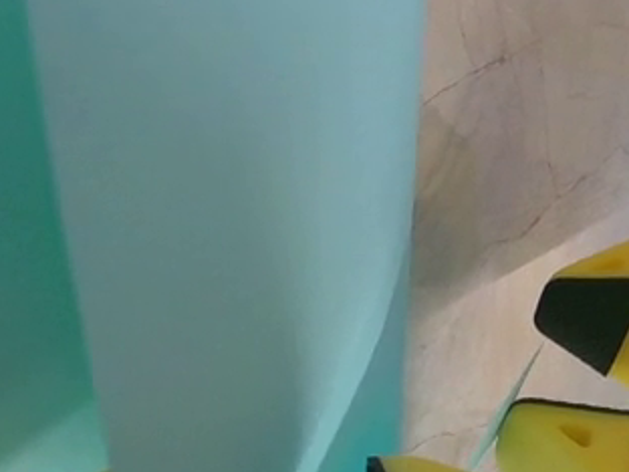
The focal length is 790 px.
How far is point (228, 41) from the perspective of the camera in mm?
98

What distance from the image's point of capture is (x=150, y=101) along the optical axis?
0.093 meters

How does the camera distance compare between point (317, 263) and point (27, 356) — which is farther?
point (317, 263)

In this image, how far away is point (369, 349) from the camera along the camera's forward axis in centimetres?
15.6

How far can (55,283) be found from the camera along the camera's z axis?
9.4 cm

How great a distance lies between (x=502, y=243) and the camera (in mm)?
187

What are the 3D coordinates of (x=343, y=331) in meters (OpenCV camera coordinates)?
(0.005, 0.017, 0.146)

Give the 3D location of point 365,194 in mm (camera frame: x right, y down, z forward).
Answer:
(9, -7, 135)

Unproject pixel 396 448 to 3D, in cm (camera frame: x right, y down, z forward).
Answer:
(1.8, 4.8, 18.2)

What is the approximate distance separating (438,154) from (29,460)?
8.9cm

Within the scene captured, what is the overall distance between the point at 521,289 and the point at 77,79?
0.147 m

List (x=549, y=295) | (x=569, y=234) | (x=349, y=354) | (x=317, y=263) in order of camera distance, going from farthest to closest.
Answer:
(x=569, y=234), (x=549, y=295), (x=349, y=354), (x=317, y=263)

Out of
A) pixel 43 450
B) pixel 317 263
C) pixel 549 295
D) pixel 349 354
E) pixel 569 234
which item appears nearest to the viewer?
pixel 43 450

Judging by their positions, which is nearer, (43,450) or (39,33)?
(39,33)

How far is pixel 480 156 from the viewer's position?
16.3 cm

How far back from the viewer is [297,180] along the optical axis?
11.8 centimetres

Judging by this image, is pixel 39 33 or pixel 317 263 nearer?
pixel 39 33

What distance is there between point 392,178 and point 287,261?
28 millimetres

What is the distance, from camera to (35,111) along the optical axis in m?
0.083

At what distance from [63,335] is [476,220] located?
0.101 metres

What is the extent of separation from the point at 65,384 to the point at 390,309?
0.239ft

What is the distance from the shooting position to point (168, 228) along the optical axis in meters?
0.102

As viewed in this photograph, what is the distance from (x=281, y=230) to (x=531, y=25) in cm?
7.6
